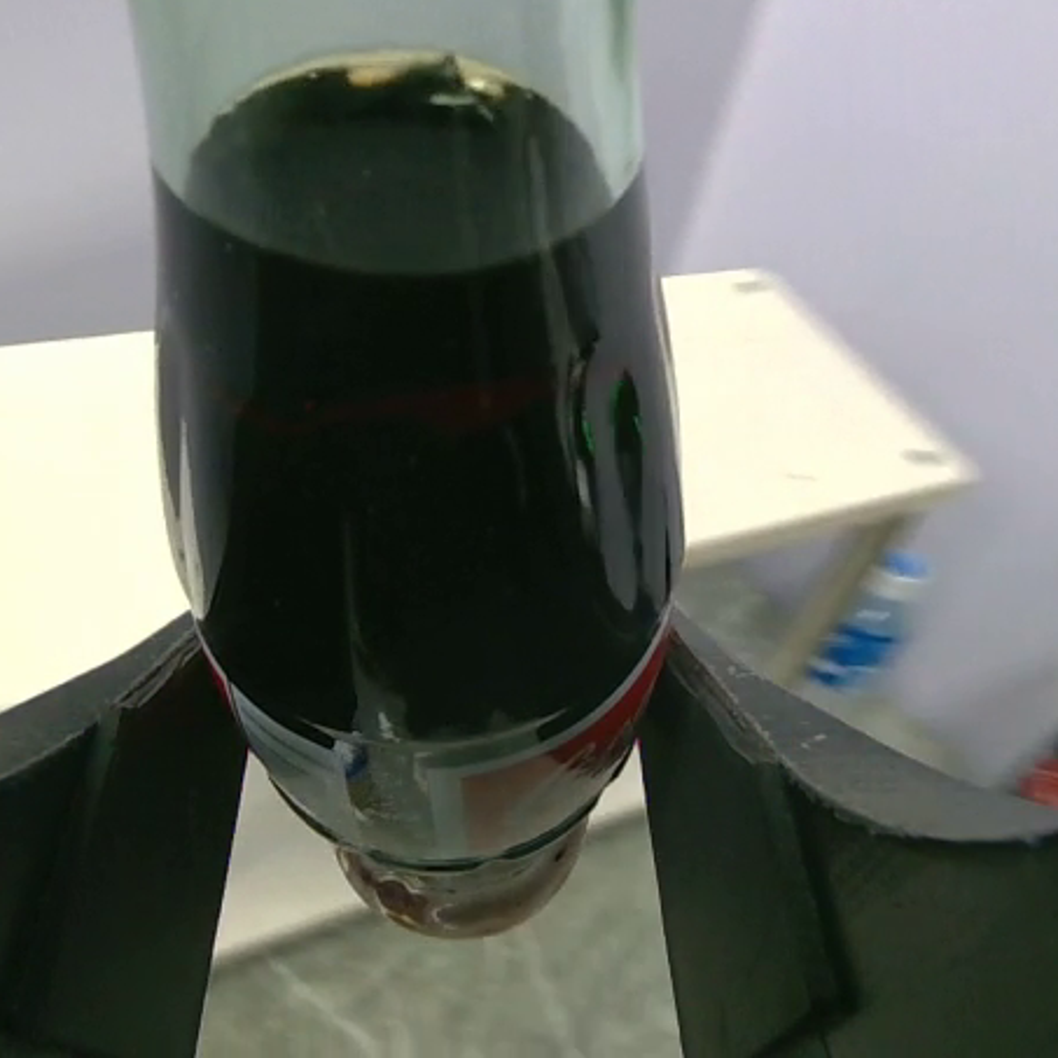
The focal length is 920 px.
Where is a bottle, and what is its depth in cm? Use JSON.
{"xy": [869, 636], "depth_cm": 63.7}
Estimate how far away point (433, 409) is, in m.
0.071
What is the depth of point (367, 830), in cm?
10.3
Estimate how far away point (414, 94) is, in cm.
6.3
